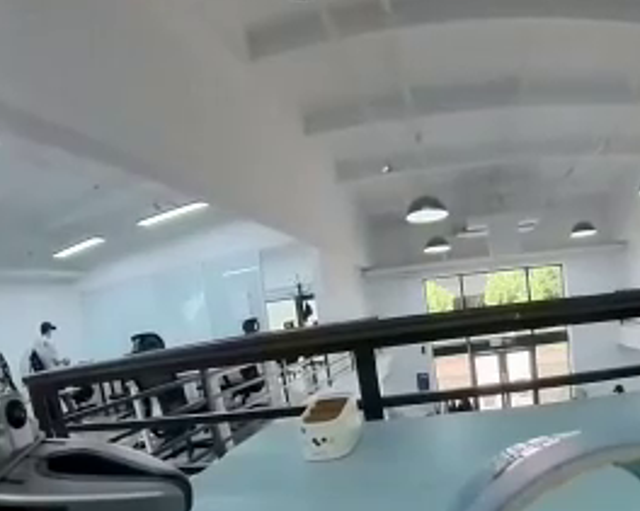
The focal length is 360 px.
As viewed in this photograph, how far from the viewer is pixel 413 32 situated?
3484 millimetres

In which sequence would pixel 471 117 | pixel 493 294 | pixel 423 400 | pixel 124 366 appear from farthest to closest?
pixel 493 294, pixel 471 117, pixel 124 366, pixel 423 400

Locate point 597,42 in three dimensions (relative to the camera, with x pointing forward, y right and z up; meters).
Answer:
(3.112, 2.726, 2.531)

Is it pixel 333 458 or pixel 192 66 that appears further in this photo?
pixel 192 66

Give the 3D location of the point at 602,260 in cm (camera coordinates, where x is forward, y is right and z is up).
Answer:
(573.5, 532.6, 15.7)

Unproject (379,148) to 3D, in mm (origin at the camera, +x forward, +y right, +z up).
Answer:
(5417, 807, 1570)

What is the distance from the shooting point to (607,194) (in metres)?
5.434

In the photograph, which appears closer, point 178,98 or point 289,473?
point 289,473

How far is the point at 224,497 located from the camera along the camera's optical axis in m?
0.589

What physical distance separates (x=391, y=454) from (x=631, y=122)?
6.000 m

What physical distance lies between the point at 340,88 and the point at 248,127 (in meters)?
1.140

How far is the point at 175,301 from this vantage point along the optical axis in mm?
6192

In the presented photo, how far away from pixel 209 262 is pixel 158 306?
109.7 centimetres

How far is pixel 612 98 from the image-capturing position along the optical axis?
146.44 inches

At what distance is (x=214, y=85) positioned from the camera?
145.04 inches

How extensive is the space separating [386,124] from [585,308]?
4454 mm

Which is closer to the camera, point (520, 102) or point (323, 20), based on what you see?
point (323, 20)

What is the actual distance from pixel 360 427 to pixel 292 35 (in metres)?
3.791

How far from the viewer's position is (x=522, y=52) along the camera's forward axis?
3525 millimetres

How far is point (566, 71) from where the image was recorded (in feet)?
12.064

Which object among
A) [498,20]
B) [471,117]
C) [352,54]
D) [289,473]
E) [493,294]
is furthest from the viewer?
[493,294]

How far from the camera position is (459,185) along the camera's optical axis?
6036mm

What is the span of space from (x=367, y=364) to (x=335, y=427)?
327mm
